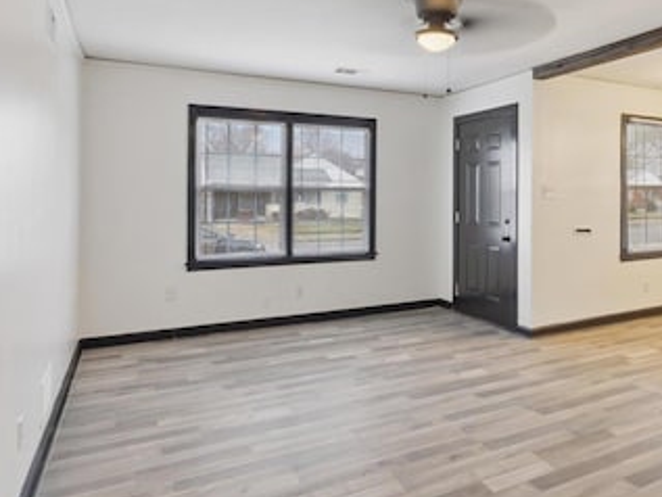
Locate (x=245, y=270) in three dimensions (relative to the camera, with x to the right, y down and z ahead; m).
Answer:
(-0.74, 0.18, 5.56)

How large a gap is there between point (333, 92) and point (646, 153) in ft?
11.0

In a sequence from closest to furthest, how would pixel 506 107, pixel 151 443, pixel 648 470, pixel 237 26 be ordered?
1. pixel 648 470
2. pixel 151 443
3. pixel 237 26
4. pixel 506 107

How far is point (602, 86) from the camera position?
16.6 ft

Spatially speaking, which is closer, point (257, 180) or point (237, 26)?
point (237, 26)

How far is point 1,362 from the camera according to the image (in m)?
2.13

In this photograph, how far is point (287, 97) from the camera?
5.57m

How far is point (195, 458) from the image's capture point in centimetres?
303

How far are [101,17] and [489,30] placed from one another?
2511mm

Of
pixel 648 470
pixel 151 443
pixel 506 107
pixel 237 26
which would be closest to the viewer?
pixel 648 470

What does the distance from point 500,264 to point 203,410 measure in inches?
116

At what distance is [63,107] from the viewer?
12.4 feet

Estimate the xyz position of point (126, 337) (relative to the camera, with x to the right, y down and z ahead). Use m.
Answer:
(-1.65, 0.72, 5.25)

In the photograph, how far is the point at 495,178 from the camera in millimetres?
5277

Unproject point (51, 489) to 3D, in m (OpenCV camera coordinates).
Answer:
(-1.17, 1.03, 2.83)

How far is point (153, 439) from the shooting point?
10.8 ft

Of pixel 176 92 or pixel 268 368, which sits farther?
pixel 176 92

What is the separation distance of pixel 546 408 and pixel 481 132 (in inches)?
120

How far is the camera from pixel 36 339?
2869 mm

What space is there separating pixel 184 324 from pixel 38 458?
248 centimetres

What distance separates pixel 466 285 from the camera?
228 inches

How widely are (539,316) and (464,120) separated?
2.19 meters

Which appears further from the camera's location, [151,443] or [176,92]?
[176,92]
